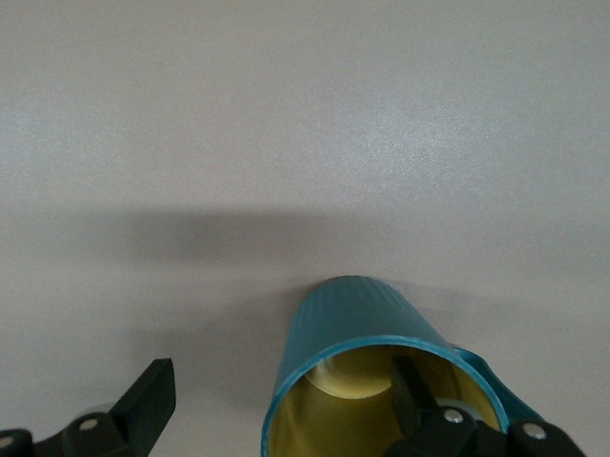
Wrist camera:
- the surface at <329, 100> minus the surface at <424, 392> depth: 8 centimetres
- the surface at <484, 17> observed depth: 19 centimetres
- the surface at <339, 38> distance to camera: 19 centimetres
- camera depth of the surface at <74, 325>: 22 centimetres
